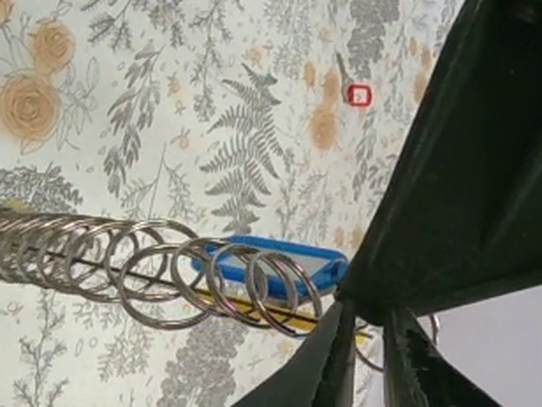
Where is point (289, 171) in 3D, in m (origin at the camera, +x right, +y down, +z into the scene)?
(0.019, -0.029, 0.639)

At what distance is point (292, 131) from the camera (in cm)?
63.6

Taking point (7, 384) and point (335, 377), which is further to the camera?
point (7, 384)

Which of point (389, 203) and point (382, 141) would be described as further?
point (382, 141)

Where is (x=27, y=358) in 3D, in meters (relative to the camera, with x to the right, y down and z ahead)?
(-0.146, 0.095, 0.440)

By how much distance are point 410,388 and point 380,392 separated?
2.500 feet

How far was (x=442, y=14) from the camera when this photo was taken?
87.1cm

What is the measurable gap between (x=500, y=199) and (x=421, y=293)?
0.090 feet

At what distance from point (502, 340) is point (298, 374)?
72.7 centimetres

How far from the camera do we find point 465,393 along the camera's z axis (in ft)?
0.293

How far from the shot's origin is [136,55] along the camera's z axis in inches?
19.20

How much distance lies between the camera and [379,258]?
148 mm

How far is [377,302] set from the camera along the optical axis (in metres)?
0.151

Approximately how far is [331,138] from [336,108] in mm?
31

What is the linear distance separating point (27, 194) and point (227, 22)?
214mm

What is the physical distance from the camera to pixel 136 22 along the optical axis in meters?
0.484

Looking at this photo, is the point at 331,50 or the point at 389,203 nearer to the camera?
the point at 389,203

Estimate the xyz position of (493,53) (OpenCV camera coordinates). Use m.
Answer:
(0.042, -0.028, 0.126)

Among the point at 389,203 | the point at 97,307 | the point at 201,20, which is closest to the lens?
the point at 389,203

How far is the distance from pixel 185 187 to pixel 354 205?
0.830ft

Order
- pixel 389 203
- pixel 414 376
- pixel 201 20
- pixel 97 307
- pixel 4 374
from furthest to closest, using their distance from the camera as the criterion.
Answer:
pixel 201 20 > pixel 97 307 > pixel 4 374 > pixel 389 203 > pixel 414 376

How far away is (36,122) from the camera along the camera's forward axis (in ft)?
1.418

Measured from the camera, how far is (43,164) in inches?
17.27
